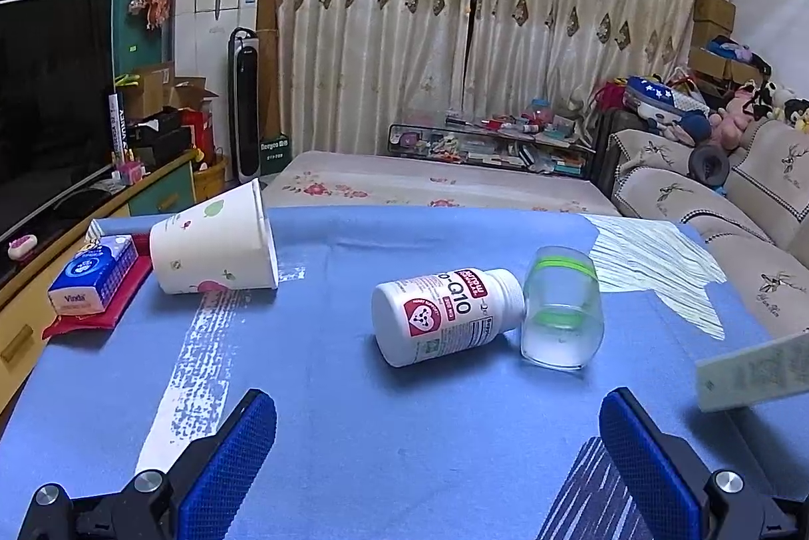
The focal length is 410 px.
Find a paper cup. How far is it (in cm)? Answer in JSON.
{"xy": [220, 244], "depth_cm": 23.6}
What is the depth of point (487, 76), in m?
2.49
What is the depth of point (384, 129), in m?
2.56
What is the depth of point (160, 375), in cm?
19.6
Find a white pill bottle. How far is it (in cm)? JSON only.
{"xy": [449, 312], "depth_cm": 21.4}
